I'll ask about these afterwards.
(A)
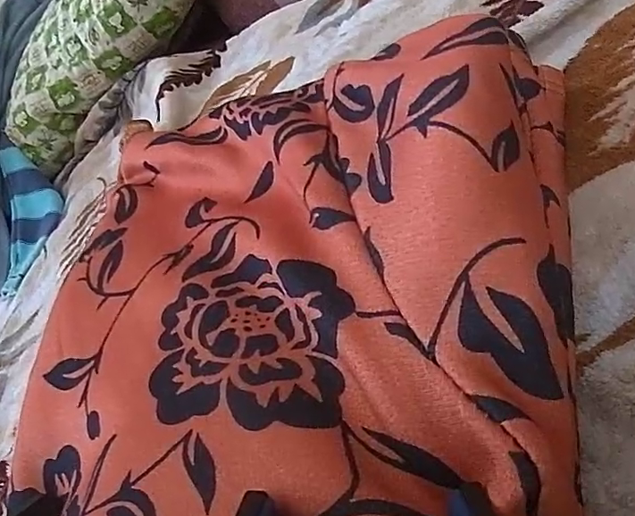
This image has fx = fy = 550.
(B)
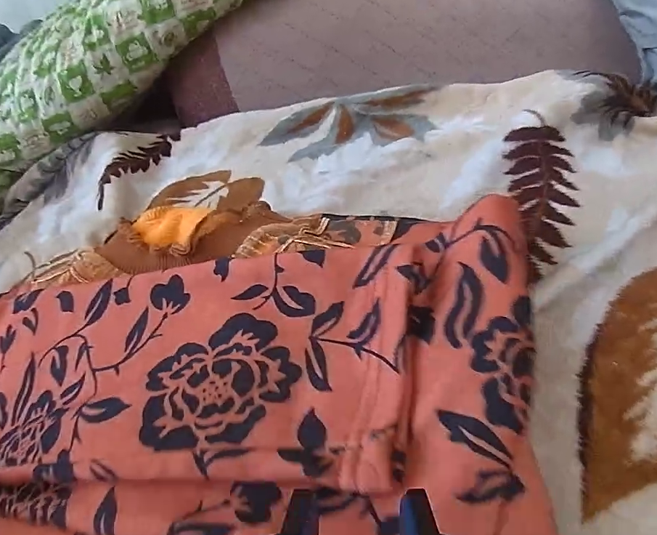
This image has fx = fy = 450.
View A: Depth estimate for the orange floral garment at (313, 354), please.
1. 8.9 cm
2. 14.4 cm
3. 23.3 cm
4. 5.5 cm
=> 2
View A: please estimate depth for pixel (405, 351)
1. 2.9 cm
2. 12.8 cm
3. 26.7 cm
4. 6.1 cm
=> 2
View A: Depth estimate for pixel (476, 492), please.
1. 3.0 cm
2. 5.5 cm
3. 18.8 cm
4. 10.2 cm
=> 4
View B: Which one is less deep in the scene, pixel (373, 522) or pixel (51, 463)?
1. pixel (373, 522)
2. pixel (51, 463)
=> 1
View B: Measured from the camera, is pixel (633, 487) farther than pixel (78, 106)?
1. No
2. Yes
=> 1
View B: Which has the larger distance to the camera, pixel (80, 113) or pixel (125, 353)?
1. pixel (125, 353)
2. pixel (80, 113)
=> 2
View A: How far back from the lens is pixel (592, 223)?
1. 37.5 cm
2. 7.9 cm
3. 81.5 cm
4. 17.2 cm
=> 4
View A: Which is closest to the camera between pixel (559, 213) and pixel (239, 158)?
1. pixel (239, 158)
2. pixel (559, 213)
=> 2
